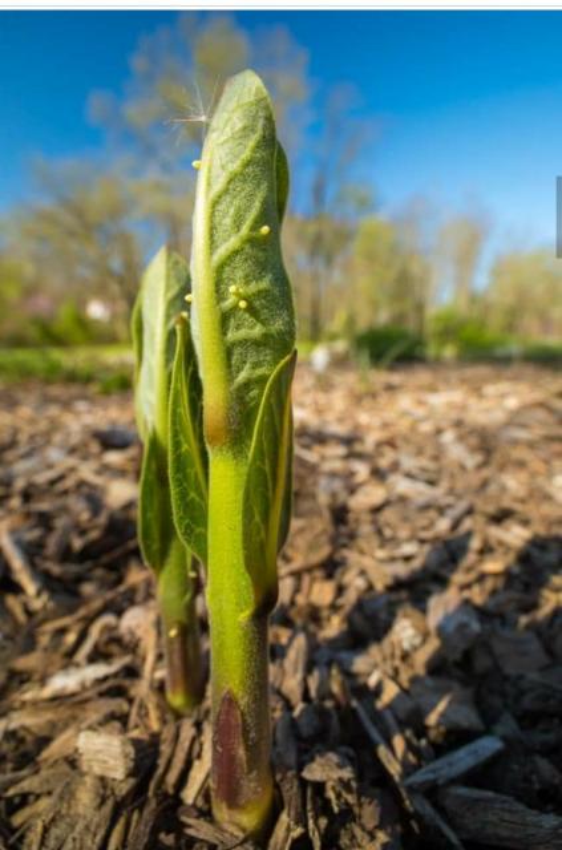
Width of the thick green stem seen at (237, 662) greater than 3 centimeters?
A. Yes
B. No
B. No
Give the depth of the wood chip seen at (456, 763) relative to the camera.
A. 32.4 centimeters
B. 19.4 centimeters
B. 19.4 centimeters
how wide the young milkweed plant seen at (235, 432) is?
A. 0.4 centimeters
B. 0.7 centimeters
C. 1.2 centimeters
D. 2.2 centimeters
D. 2.2 centimeters
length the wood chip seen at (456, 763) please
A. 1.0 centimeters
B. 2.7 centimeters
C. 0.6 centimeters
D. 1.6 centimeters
B. 2.7 centimeters
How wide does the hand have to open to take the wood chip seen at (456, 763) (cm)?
0.7 centimeters
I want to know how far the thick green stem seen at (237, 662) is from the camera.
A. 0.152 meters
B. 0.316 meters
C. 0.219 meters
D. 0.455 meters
A. 0.152 meters
